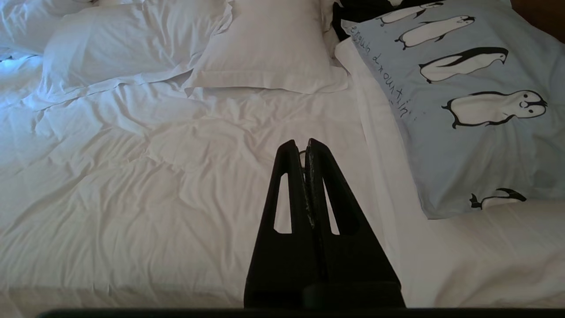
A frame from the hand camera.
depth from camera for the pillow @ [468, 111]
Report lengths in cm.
Approx. 42 centimeters

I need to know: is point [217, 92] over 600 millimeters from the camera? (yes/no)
Yes

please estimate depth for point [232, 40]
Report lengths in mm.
Approx. 835 millimeters

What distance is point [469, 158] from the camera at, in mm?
Approx. 385 millimeters

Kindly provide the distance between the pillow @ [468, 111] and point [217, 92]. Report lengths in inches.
Approx. 28 inches

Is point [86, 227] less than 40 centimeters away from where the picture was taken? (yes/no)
No

